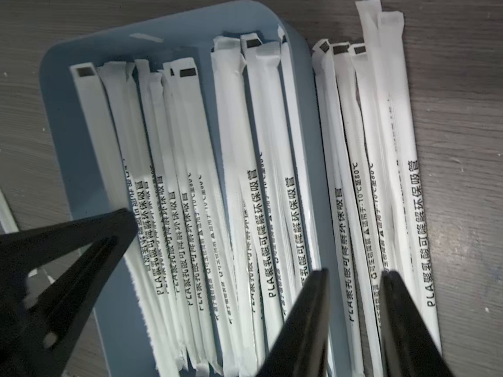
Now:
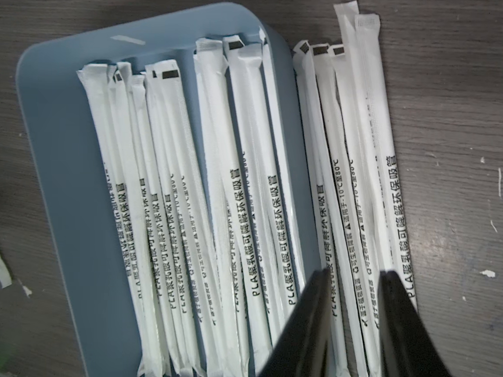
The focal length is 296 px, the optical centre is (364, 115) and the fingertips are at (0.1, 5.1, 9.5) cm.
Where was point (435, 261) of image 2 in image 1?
[457, 270]
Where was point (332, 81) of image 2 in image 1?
[352, 81]
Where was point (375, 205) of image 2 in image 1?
[396, 211]
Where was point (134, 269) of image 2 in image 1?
[153, 265]
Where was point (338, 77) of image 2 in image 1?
[359, 77]
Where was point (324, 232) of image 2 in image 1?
[342, 237]
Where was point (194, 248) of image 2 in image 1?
[211, 247]
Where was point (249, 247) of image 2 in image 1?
[265, 249]
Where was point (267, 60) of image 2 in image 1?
[285, 59]
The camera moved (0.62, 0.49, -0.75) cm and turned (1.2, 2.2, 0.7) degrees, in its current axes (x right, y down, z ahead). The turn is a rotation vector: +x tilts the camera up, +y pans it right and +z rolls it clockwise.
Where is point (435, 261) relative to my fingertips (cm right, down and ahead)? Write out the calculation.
In image 1: (457, 270)
Lens distortion: small
Corrected for the turn = (457, 270) rotated by (-1.2, -2.2, -0.7) degrees = (448, 275)
Disparity in y = 275 - 261 = 14 px
Pixels from centre = 275 - 115 = 160 px
Depth = (focal length · move down - pixels from centre · move ahead) / disparity = (296 · 0.49 - 160 · (-0.75)) / 14 = (145.04 - (-120)) / 14 = 265.04 / 14 = 18.9 cm
Right of the camera ≈ 4.6 cm
Down from the camera ≈ 8.7 cm
Offset = (right, down, depth) - fingertips = (4.6, 8.7, 18.9) - (0.1, 5.1, 9.5) = (4.5, 3.6, 9.4) cm
Would the fingertips close on that exact spot? no
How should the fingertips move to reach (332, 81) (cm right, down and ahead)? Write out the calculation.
In image 1: (352, 81)
Lens distortion: small
Corrected for the turn = (352, 81) rotated by (-1.2, -2.2, -0.7) degrees = (340, 87)
Disparity in x = 340 - 332 = 8 px, too small to triangulate
Depth by eye ≈ 18.7 cm
Right of the camera = (x - centre x) · depth / focal length = (332 - 364) · 18.7 / 296 = -2.0 cm
Down from the camera = (y - centre y) · depth / focal length = (81 - 115) · 18.7 / 296 = -2.1 cm
Offset = (right, down, depth) - fingertips = (-2.0, -2.1, 18.7) - (0.1, 5.1, 9.5) = (-2.1, -7.2, 9.2) cm
Would the fingertips close on that exact spot? no
